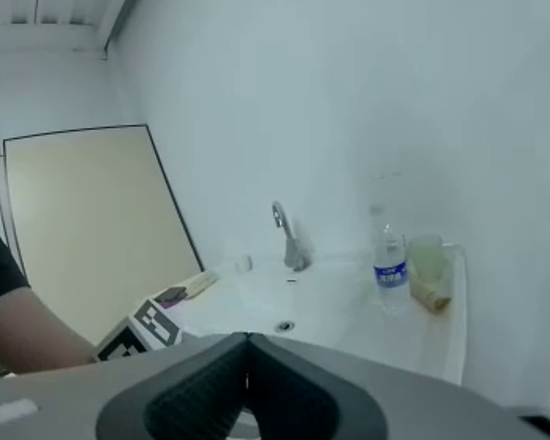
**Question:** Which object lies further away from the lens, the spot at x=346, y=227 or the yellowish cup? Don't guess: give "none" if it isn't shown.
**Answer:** The spot at x=346, y=227.

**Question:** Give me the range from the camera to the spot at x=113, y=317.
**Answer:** Estimated at 105.1cm.

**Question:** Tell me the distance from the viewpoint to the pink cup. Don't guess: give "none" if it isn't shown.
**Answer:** none

